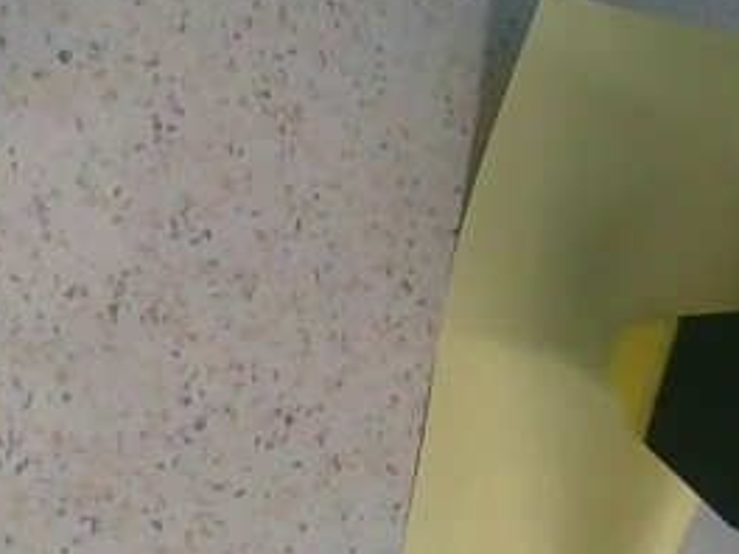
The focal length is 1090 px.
What's the 3D distance the point at (320, 174) to the point at (177, 524)? Answer in a sentence. Answer: Measured in 3D, the distance from the point at (320, 174) to the point at (177, 524) is 100 millimeters.
How far is the point at (320, 174) from me, looking through this camera? Answer in a sentence. Answer: From the look of it, the point at (320, 174) is 293 millimeters from the camera.
Does the camera see the point at (667, 261) at a greater distance than the point at (152, 18)? Answer: Yep
